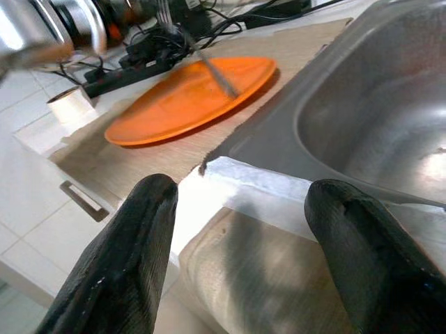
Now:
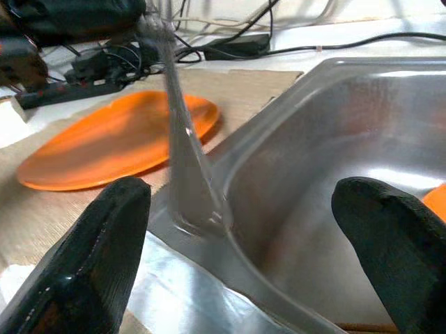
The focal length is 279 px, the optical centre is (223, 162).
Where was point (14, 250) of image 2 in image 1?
[122, 189]
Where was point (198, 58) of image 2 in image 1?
[239, 28]
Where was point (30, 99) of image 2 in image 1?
[92, 88]
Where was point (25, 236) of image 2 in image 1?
[128, 180]
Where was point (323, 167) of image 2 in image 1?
[381, 112]
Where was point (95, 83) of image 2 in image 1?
[147, 65]
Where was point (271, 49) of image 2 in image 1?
[313, 5]
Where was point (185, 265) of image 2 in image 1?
[274, 175]
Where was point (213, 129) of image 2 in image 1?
[271, 80]
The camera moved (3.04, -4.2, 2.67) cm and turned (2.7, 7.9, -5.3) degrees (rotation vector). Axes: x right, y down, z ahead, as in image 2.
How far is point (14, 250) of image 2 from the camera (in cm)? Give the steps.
Same point in image 1: (122, 189)
Lens distortion: small
Corrected for the turn = (122, 189) rotated by (-2.7, -7.9, 5.3) degrees = (72, 193)
Disparity in x = 72 - 14 = 58 px
Pixels from centre = 72 - 223 = -151 px
Depth = (focal length * move right - pixels from centre * move ahead) / disparity = (279 * 3.04 - (-151) * 2.67) / 58 = (848.16 - (-403.17)) / 58 = 1251.33 / 58 = 21.6 cm
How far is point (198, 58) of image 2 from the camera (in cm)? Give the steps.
Same point in image 1: (239, 28)
Lens distortion: small
Corrected for the turn = (239, 28) rotated by (-2.7, -7.9, 5.3) degrees = (212, 44)
Disparity in x = 212 - 198 = 14 px
Pixels from centre = 212 - 223 = -11 px
Depth = (focal length * move right - pixels from centre * move ahead) / disparity = (279 * 3.04 - (-11) * 2.67) / 14 = (848.16 - (-29.37)) / 14 = 877.53 / 14 = 62.7 cm
